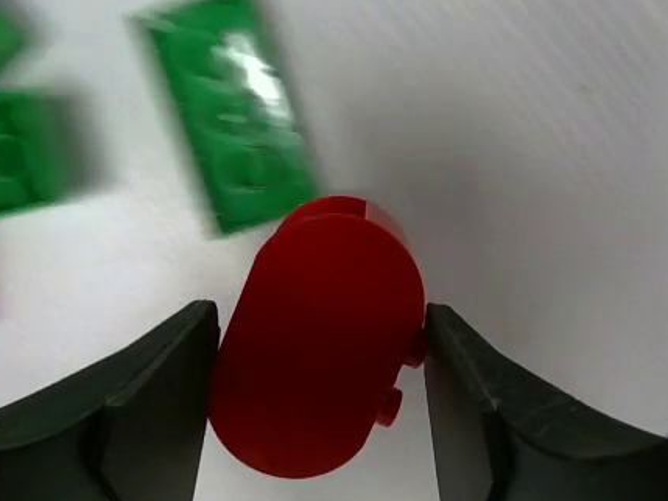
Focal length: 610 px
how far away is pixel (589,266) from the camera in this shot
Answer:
17.8 cm
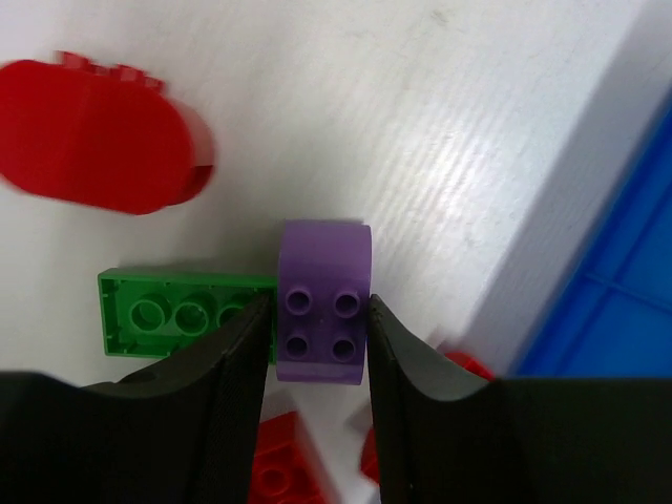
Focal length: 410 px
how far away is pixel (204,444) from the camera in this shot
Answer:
7.1 cm
